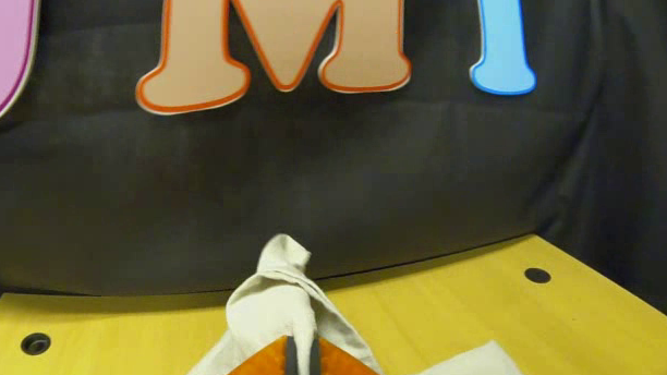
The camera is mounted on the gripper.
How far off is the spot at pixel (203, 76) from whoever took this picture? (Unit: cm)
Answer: 29.9 centimetres.
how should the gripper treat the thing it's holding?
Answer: keep a firm pinch, lift slowly, avoid snagging
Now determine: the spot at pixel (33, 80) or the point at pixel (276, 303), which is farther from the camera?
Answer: The spot at pixel (33, 80).
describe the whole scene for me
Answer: An orange-fingered gripper at the bottom edge is pinching a bunched-up off-white cloth over a yellow wooden surface with dark round fittings. Behind it hangs a dark backdrop with large colored letter cutouts along the top, including a tan M and parts of pink and blue ones.
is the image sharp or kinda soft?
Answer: a bit soft and grainy
